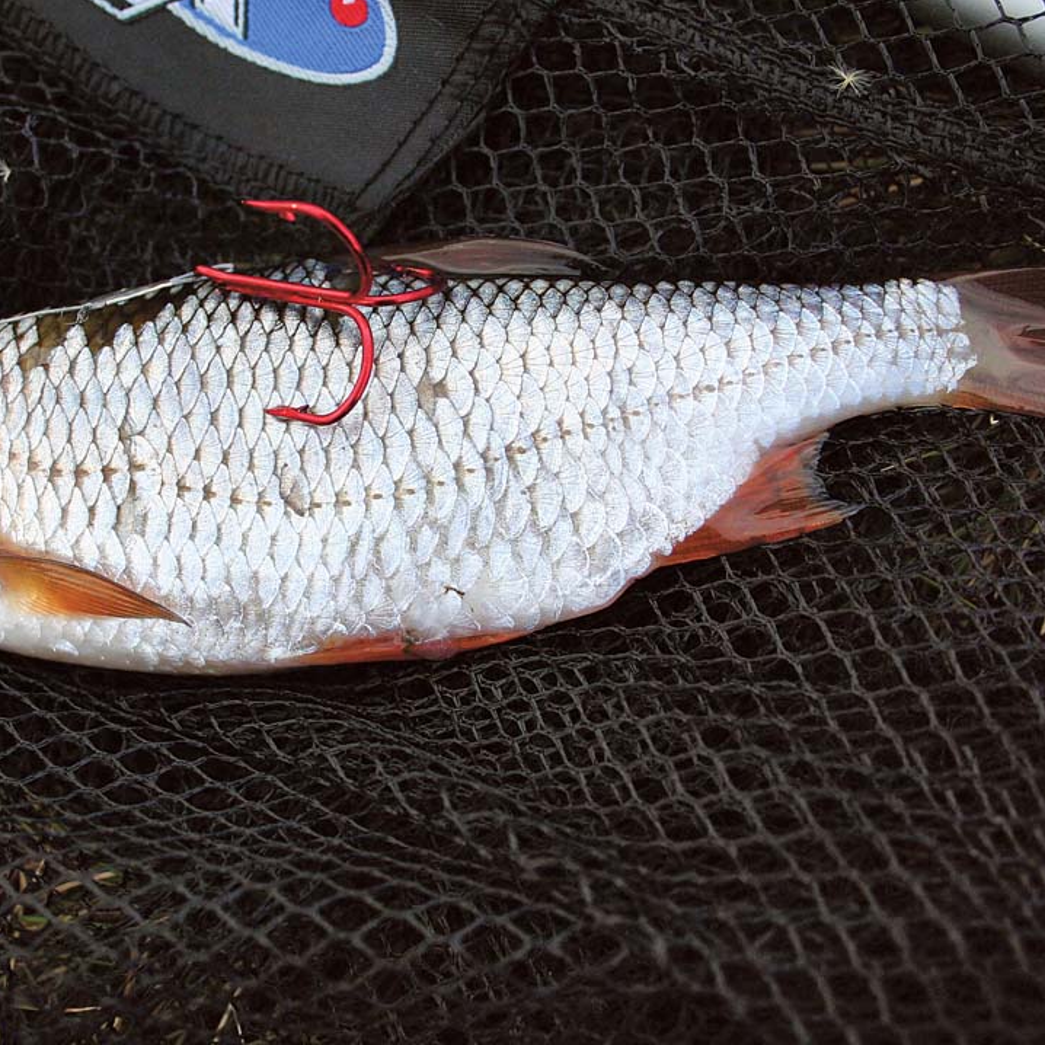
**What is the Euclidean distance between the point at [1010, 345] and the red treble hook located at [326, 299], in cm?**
7.2

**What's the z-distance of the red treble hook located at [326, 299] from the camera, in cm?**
15.4

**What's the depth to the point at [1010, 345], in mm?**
154

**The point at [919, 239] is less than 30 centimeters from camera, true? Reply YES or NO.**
YES

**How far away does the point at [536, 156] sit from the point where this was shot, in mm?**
168

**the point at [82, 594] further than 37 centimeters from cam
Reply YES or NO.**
NO

